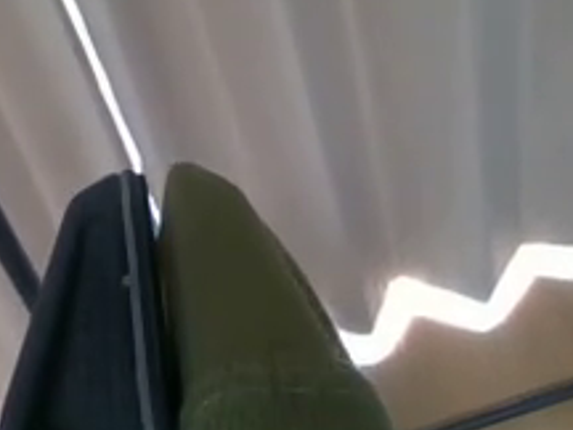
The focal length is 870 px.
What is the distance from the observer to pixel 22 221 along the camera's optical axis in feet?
3.283

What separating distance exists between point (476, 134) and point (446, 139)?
0.105ft

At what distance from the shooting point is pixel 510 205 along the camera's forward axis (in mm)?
1207

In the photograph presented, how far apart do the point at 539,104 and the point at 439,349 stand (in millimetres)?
370

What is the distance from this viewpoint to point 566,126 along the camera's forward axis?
3.729ft

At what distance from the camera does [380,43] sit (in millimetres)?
982

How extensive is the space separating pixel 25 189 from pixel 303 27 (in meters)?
0.361

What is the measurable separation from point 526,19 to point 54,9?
0.511 metres

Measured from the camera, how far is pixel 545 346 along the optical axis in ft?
4.135

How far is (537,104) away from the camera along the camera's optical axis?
1.102 m

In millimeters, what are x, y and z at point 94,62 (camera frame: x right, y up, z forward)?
(-199, 158, 876)

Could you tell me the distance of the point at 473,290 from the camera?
1275mm

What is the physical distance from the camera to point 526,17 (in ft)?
3.323

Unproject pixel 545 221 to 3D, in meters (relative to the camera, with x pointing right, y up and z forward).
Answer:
(0.329, -0.010, 1.254)

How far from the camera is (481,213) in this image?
1172 millimetres

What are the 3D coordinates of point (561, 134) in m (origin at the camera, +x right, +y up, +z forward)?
(0.317, 0.097, 1.145)
